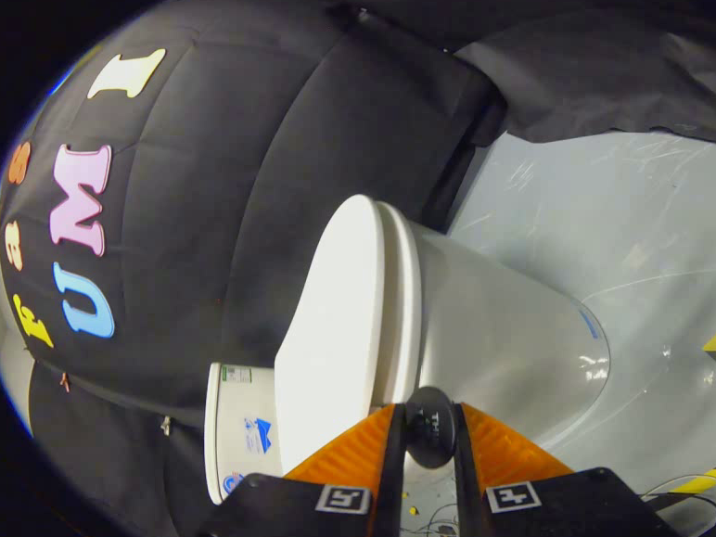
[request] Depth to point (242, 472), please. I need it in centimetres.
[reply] ~38.5 cm
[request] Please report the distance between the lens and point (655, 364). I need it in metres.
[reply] ~0.245 m
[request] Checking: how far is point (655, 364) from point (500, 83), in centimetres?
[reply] ~84.7 cm
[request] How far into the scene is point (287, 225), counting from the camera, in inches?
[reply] ~33.7 in
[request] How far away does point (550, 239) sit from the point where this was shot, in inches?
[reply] ~21.1 in
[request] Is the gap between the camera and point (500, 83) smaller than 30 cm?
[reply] no
